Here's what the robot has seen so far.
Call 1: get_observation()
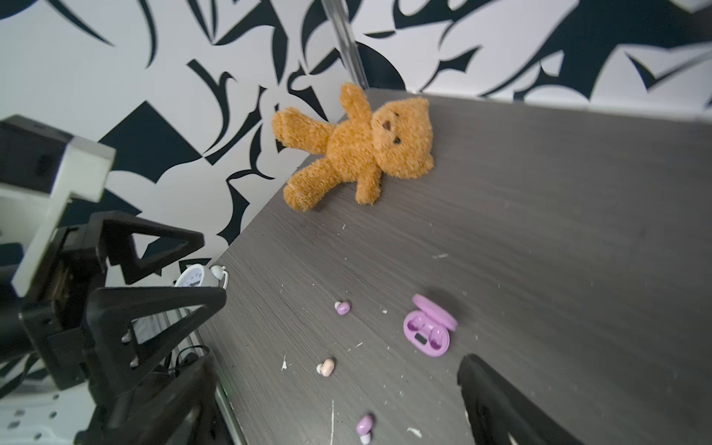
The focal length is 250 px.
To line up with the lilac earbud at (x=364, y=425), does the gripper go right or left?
right
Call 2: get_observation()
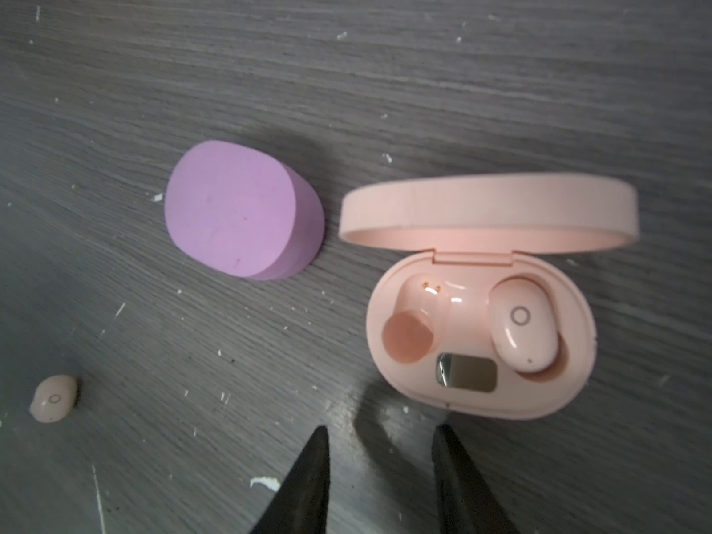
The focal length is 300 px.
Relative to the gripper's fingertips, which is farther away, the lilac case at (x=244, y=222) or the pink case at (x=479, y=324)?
lilac case
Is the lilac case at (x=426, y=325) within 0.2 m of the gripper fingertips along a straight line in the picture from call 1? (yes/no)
no
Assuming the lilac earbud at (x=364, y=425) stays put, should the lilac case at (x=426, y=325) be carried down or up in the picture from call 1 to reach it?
down
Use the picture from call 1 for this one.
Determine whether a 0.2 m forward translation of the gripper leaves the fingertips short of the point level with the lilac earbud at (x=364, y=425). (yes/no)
no
